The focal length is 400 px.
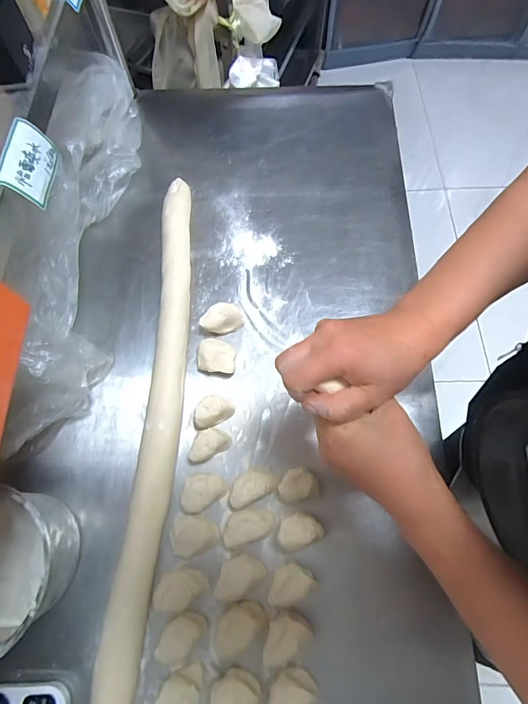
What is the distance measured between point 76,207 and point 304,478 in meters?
0.50

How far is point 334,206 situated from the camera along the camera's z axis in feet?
2.12

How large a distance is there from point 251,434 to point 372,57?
205.0cm

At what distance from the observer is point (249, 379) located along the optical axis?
1.877 feet

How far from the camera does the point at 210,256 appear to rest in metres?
0.63

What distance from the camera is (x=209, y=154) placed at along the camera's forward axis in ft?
2.28

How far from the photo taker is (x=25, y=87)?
0.42m

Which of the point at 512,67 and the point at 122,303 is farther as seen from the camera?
the point at 512,67

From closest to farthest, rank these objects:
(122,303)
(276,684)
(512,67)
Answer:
1. (276,684)
2. (122,303)
3. (512,67)

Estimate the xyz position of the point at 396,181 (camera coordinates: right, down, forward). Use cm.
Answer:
(22.6, -29.5, 67.9)

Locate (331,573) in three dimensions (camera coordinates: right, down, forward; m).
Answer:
(0.079, 0.264, 0.503)

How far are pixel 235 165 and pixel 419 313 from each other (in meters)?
0.49

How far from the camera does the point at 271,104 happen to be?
72.4 centimetres

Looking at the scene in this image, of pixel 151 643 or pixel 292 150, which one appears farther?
pixel 292 150

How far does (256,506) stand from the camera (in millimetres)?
514

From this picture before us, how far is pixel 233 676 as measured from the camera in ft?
1.48

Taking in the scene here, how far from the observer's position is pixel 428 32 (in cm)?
180.1

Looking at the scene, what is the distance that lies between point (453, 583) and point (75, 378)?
45.3 centimetres

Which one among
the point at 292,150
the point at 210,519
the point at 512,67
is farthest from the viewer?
the point at 512,67

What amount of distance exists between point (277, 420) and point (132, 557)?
240mm

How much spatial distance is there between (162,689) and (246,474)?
0.749 feet

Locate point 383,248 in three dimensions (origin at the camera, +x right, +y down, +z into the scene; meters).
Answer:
(0.183, -0.162, 0.616)
